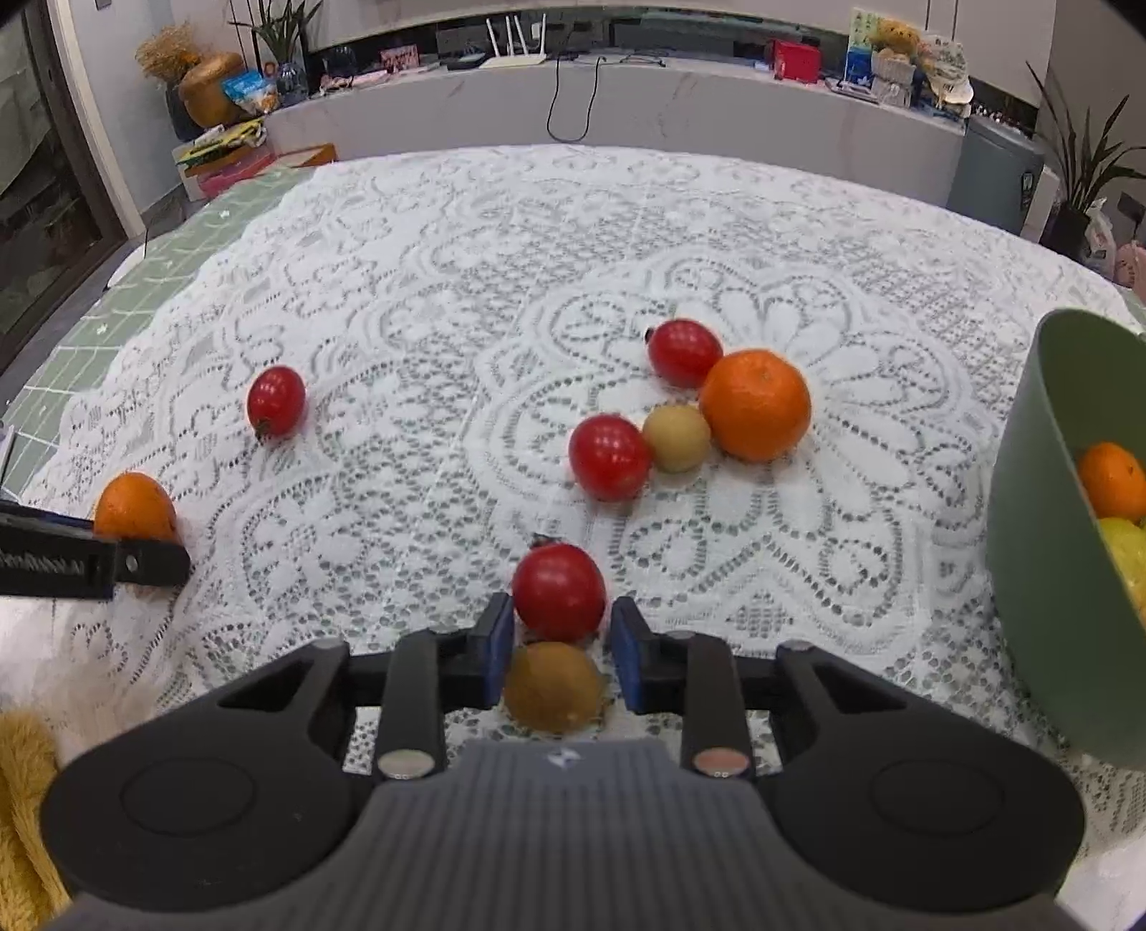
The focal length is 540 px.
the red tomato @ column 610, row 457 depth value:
18.3 centimeters.
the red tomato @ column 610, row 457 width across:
2.8 centimeters.
